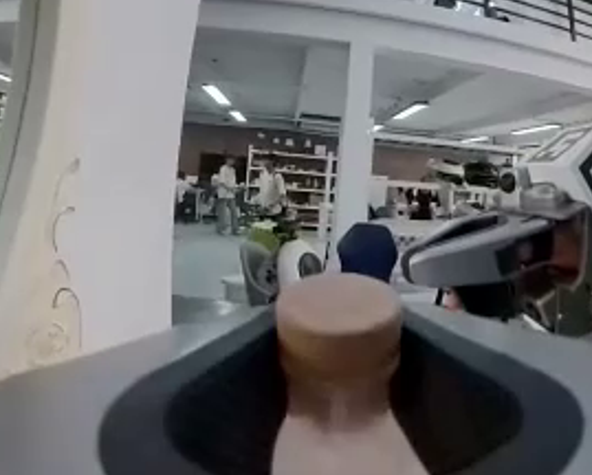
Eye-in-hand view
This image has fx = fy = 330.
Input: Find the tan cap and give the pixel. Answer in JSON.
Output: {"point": [342, 328]}
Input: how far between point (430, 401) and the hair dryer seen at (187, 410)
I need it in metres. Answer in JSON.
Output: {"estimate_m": null}
